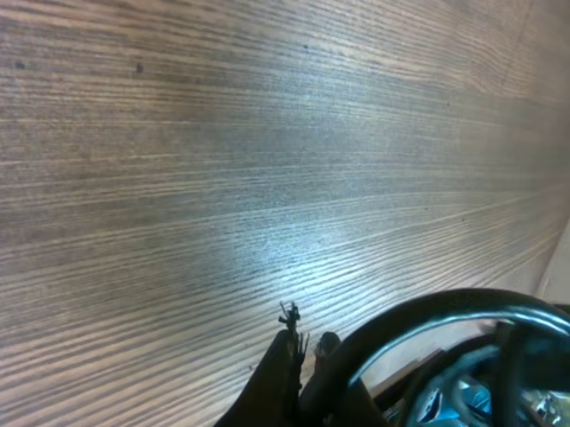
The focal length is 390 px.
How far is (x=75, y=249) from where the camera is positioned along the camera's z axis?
16.7cm

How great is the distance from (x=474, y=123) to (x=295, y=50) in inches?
8.49

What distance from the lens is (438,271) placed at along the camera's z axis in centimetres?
41.2

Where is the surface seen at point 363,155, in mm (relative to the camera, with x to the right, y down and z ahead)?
(54, -39, 258)

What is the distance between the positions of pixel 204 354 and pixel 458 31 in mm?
280

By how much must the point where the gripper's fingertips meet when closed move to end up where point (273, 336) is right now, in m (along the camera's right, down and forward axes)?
(-0.013, 0.053, 0.178)

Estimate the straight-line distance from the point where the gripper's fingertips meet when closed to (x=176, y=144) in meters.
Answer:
0.116

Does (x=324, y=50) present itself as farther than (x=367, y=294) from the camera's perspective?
No

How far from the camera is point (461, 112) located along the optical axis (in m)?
0.311

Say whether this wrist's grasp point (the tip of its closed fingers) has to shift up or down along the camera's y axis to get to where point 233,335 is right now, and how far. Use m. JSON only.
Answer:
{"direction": "down", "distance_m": 0.044}

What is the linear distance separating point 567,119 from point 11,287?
596 mm

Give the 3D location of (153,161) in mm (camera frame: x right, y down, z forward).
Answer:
(-57, -23, 173)

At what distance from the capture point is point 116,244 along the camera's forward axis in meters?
0.178

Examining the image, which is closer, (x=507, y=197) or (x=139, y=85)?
(x=139, y=85)

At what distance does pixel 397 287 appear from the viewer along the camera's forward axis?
36.4 centimetres

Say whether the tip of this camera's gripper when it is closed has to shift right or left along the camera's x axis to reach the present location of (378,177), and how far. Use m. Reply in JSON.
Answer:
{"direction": "right", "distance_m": 0.063}

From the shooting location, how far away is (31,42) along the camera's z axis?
132mm

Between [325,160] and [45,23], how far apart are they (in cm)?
15.1

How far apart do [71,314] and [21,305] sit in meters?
0.020

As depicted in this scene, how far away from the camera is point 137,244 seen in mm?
184

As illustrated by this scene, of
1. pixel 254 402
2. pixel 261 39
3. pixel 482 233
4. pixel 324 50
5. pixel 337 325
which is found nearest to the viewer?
pixel 254 402

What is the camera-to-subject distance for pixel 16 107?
136mm

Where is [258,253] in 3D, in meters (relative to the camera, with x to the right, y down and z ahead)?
(-0.016, 0.024, 0.233)

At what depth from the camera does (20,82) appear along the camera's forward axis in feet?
0.441

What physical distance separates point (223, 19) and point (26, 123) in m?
0.087

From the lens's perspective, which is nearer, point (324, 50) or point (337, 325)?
point (324, 50)

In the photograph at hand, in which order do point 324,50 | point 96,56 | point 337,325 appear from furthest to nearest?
point 337,325, point 324,50, point 96,56
